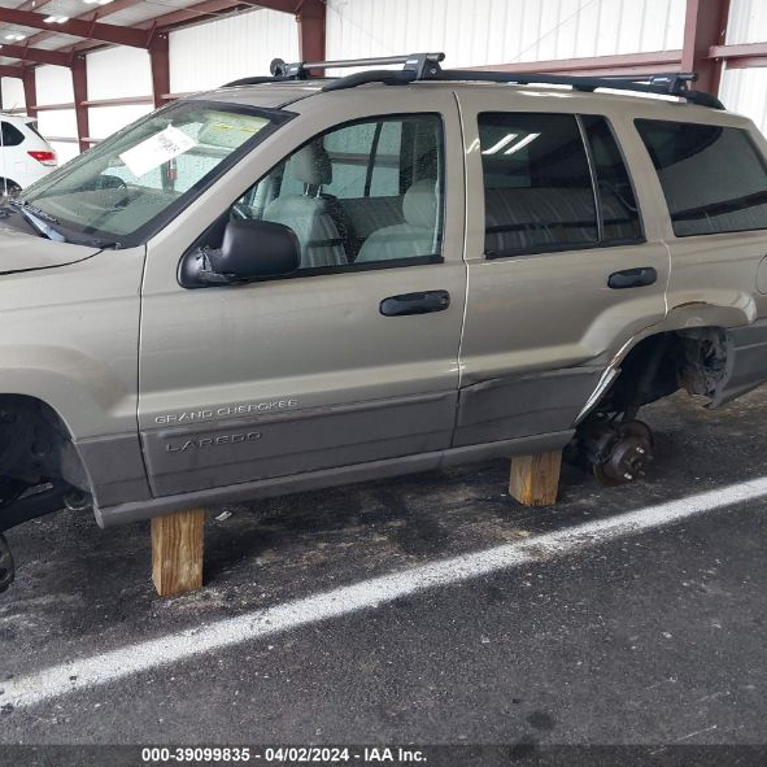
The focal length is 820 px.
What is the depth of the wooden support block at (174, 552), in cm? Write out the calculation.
Endpoints: (178, 512), (178, 596)
Physical size ~ 30.1 cm
Apparent size = 596 - 512 = 84 px
Distance = focal length * physical size / apparent size = 820 * 30.1 / 84 = 293.8 cm
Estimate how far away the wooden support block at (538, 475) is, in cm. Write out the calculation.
Endpoints: (535, 453), (535, 507)
Physical size ~ 24.6 cm
Apparent size = 507 - 453 = 54 px
Distance = focal length * physical size / apparent size = 820 * 24.6 / 54 = 373.6 cm
